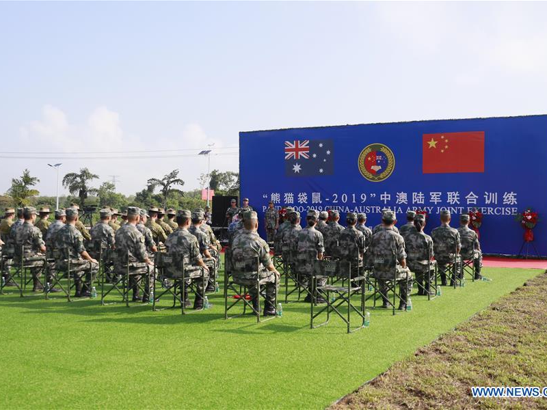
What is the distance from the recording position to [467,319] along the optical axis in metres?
7.35

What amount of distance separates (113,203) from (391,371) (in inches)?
2100

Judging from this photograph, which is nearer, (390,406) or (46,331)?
(390,406)

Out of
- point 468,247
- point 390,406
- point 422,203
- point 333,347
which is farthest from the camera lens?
point 422,203

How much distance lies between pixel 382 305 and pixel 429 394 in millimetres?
4242

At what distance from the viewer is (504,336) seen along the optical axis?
6.28 meters

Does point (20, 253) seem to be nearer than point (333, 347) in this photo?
No

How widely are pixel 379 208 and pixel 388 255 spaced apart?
36.3ft

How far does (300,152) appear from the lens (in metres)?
20.5

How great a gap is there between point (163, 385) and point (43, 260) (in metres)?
6.18

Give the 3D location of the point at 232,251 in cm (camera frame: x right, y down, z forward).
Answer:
(-60, 69, 727)

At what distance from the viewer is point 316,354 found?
540 centimetres

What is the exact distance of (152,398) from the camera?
13.5 feet

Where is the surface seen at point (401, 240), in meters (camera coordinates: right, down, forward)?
(2.07, 0.58, 7.95)

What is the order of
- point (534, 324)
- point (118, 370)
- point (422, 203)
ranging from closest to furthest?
point (118, 370), point (534, 324), point (422, 203)

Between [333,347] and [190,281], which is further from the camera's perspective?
[190,281]

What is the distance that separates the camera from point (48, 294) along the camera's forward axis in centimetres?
934

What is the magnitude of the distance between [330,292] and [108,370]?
5.54 m

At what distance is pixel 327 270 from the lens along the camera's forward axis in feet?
22.1

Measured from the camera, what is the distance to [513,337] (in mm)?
6210

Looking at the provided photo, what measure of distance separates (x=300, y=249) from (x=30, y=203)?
39.0 meters

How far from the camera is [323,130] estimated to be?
2007 cm

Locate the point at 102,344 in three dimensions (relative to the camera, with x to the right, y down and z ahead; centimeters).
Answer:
(-201, 164, 579)
